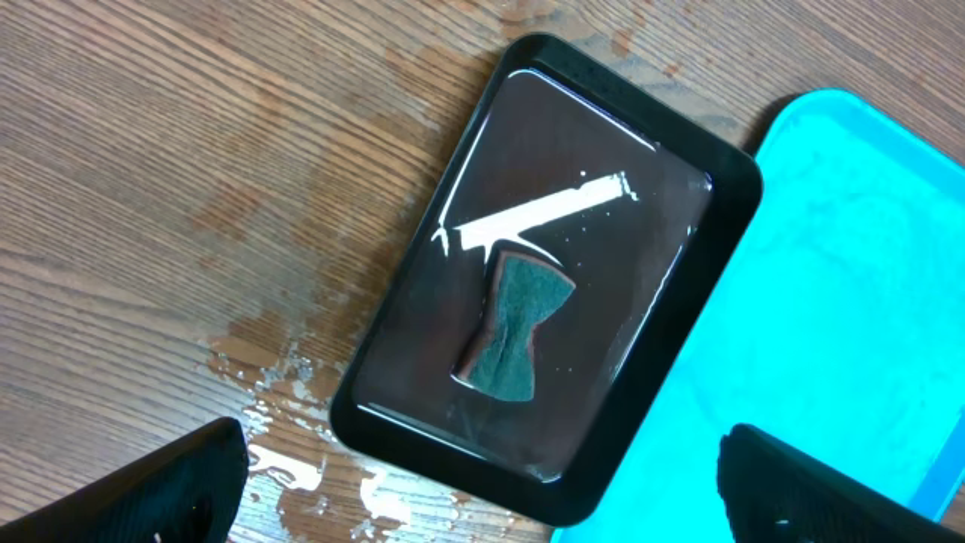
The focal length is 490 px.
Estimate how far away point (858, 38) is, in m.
0.350
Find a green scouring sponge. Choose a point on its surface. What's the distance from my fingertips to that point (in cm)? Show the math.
Where the fingertips would meet: pixel (479, 446), depth ≈ 9.5 cm
Green scouring sponge: pixel (531, 291), depth ≈ 30.8 cm
Forward = object depth - fingertip depth = 30.8 - 9.5 = 21.3 cm
Right of the fingertips ≈ 3.0 cm
Down from the fingertips ≈ -2.2 cm
Total distance = sqrt(forward^2 + right^2 + down^2) = sqrt(21.3^2 + 3.0^2 + (-2.2)^2) = 21.6 cm
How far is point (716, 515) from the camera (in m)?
0.384
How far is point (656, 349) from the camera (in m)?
0.335
